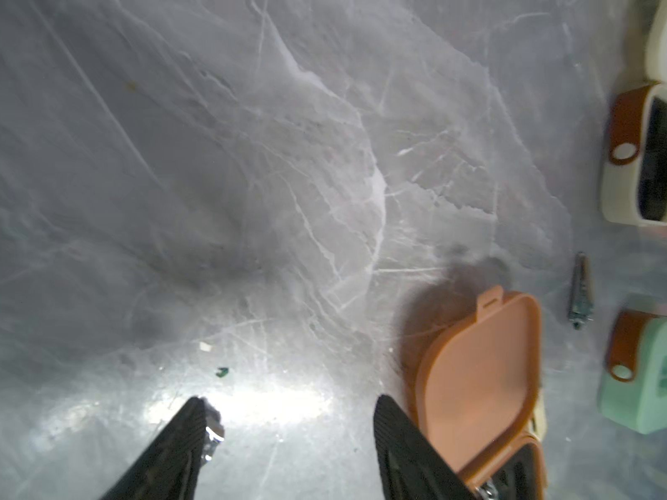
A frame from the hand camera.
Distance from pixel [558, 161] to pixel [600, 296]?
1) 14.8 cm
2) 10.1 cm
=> 1)
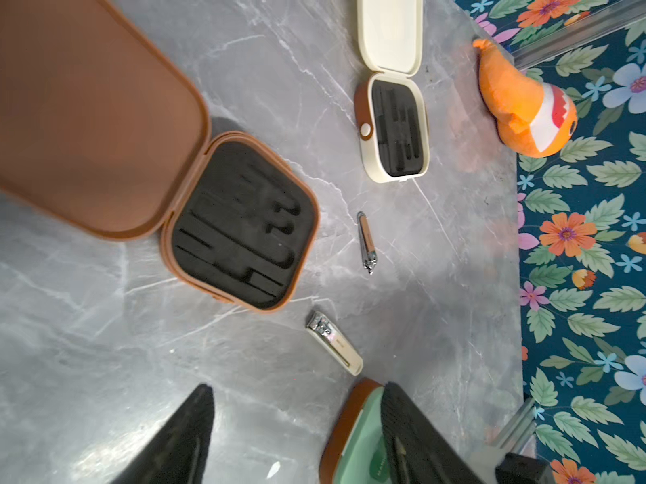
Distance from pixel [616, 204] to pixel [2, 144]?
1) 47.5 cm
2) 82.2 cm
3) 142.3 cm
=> 2)
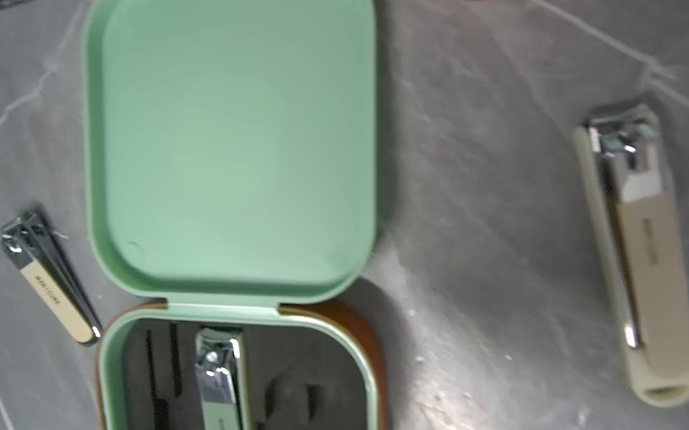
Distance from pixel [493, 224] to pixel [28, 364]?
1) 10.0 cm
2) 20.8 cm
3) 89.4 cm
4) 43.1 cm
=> 2)
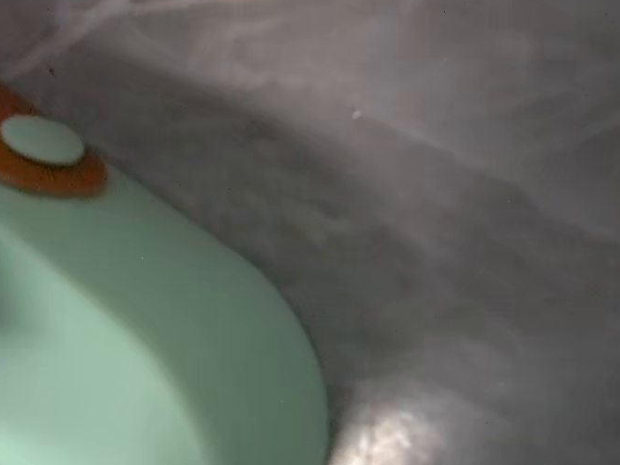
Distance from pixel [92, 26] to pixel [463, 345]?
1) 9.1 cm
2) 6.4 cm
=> 2)
